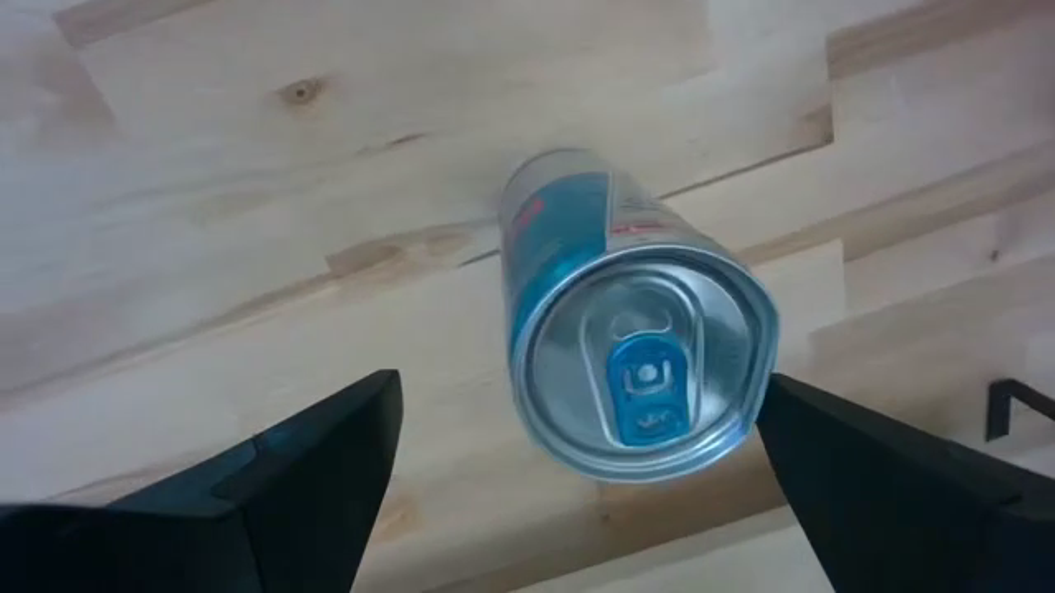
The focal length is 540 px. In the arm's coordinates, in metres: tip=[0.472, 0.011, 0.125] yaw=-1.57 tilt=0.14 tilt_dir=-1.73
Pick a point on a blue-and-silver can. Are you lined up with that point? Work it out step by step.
Blue-and-silver can: pixel (635, 356)
Going straight down, the gripper lands at: (581, 394)
Error right in the picture ≈ 0.007 m
Error up in the picture ≈ 0.013 m
Picture right, in the arm's axes = (cos(yaw), sin(yaw)) = (cos(-1.57), sin(-1.57)) = (0.001, -1.000)
Picture up, in the arm's axes = (-sin(yaw), cos(yaw)) = (1.000, 0.001)
Move = error right × picture right + error up × picture up = 0.007 × (0.001, -1.000) + 0.013 × (1.000, 0.001) = (0.013, -0.007) m
Target = tip + move = (0.472, 0.011) + (0.013, -0.007) = (0.485, 0.004) m
Distance to move = √(0.013² + (-0.007)²) = 0.015 m
Lined up (within 0.02 m)? 0.015 < 0.02, so yes
